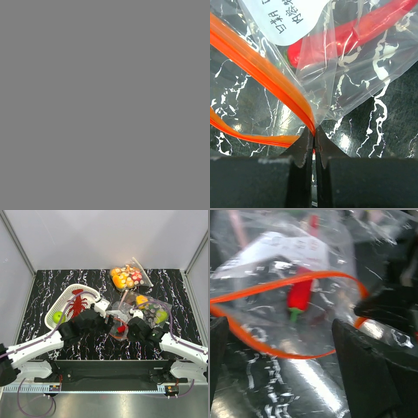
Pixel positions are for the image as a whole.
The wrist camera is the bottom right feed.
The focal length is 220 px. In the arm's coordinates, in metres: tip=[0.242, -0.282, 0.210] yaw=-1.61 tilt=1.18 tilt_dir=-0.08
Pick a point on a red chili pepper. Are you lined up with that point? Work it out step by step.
Red chili pepper: at (300, 296)
Going straight down, the gripper lands at: (268, 348)
Offset right in the image ~ 0.046 m
Offset up in the image ~ 0.076 m
Image right, in the arm's axes = (cos(yaw), sin(yaw)) = (cos(-1.61), sin(-1.61)) = (-0.039, -0.999)
Image up, in the arm's axes = (-sin(yaw), cos(yaw)) = (0.999, -0.039)
Move = offset right * image right + offset up * image up = 0.046 * (-0.039, -0.999) + 0.076 * (0.999, -0.039) = (0.074, -0.049) m
New position = tip + move = (0.242, -0.282) + (0.074, -0.049) = (0.316, -0.331) m
Distance to move = sqrt(0.074**2 + (-0.049)**2) = 0.089 m
Lined up (within 0.02 m)? 0.089 >= 0.02, so no
